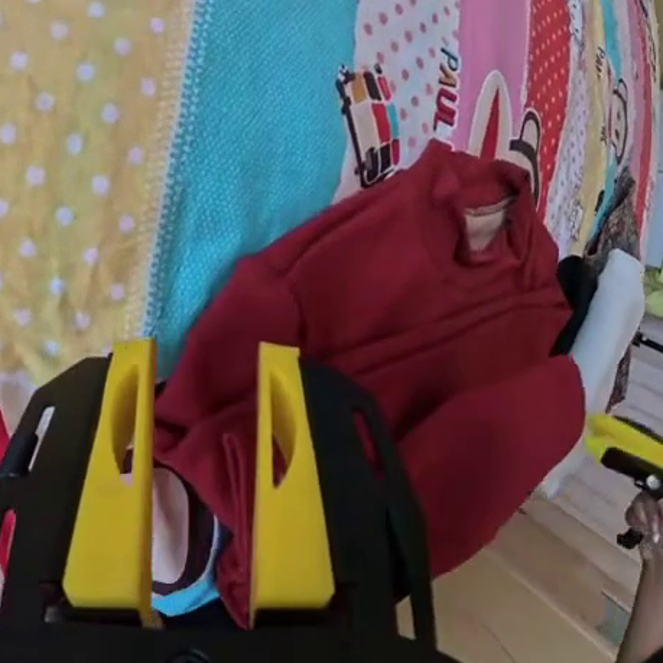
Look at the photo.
farther object (pixel (546, 188) | pixel (399, 179))	Pixel (546, 188)
estimated depth of pixel (71, 484)	65 mm
pixel of the red long sleeve	(403, 330)
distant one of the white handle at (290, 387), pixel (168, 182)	Not in frame
